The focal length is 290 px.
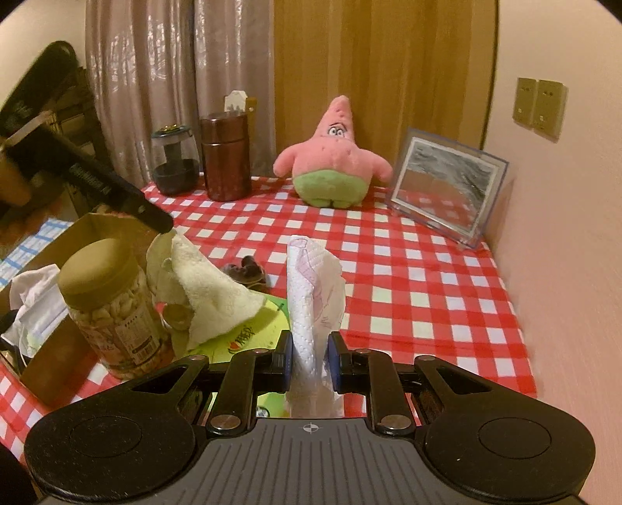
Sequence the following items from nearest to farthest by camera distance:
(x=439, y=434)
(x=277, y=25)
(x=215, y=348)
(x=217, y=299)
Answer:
(x=439, y=434), (x=215, y=348), (x=217, y=299), (x=277, y=25)

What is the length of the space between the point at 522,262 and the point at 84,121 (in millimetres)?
2641

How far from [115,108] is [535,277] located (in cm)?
241.6

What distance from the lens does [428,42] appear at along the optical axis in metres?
0.442

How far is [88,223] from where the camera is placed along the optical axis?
45.8cm

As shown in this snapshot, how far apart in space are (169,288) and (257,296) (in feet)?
0.417

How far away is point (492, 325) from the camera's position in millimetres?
337

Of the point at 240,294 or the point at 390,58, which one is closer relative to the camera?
the point at 240,294

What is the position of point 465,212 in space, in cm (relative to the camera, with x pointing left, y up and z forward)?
(-27.9, 10.2, 46.4)

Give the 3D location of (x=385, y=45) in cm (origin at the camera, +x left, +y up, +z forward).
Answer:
(-16.0, 47.8, 47.1)

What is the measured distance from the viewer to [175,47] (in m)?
1.177

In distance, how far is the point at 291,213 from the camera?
57.1 centimetres

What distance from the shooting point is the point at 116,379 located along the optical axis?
27.2 cm

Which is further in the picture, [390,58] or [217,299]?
[390,58]

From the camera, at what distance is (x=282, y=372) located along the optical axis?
88mm

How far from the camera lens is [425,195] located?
51.9 centimetres

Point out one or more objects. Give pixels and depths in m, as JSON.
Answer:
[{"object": "towel", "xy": [210, 291], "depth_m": 0.259}, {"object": "brown canister", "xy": [226, 155], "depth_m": 0.568}, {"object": "pink star toy", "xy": [334, 159], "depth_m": 0.519}]

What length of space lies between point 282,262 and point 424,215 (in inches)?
11.48
